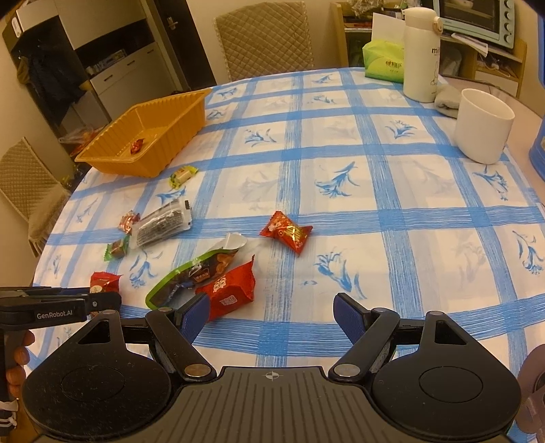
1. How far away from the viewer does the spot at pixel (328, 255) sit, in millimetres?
Maybe 232 millimetres.
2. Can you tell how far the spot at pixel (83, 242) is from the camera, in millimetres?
I'd estimate 336 millimetres.
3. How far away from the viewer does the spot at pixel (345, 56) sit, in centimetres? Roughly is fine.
I'd say 80 centimetres.
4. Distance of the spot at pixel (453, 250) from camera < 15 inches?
yep
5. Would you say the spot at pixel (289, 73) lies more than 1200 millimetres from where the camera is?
nope
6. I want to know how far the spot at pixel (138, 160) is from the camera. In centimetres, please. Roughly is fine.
The camera is 33 centimetres from the spot at pixel (138, 160).
